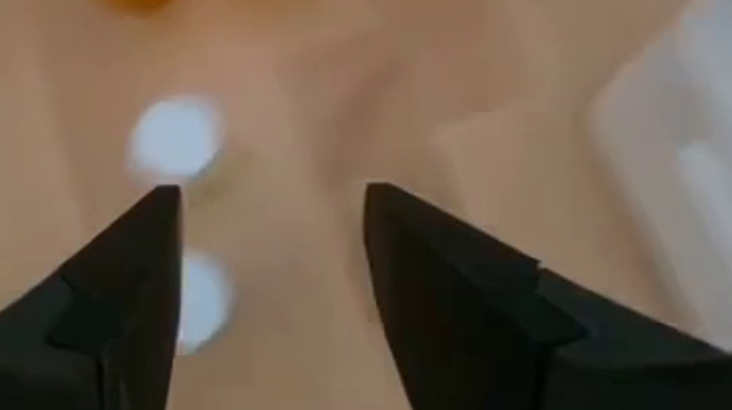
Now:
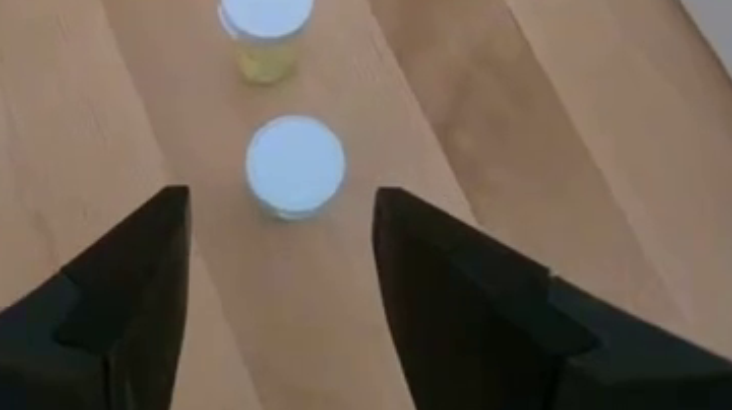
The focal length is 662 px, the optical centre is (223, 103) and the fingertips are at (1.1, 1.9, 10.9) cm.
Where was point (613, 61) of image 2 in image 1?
[530, 207]
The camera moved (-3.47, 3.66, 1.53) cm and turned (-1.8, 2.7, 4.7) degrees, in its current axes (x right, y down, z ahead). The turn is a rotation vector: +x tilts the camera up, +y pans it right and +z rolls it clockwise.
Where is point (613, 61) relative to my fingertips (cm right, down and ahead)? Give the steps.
Match in image 1: (530, 207)
Lens distortion: small
Corrected for the turn = (530, 207) rotated by (1.8, -2.7, -4.7) degrees = (498, 160)
Parallax in x = 498 - 613 = -115 px
Pixels from centre = 498 - 223 = 275 px
Depth = (focal length · move right - pixels from centre · move ahead) / parallax = (662 · (-3.47) - 275 · 1.53) / (-115) = (-2297.14 - 420.75) / (-115) = -2717.89 / (-115) = 23.6 cm
Right of the camera = (x - centre x) · depth / focal length = (613 - 223) · 23.6 / 662 = 13.9 cm
Down from the camera = (y - centre y) · depth / focal length = (61 - 103) · 23.6 / 662 = -1.5 cm
Offset = (right, down, depth) - fingertips = (13.9, -1.5, 23.6) - (1.1, 1.9, 10.9) = (12.8, -3.4, 12.7) cm
Between the fingers? no
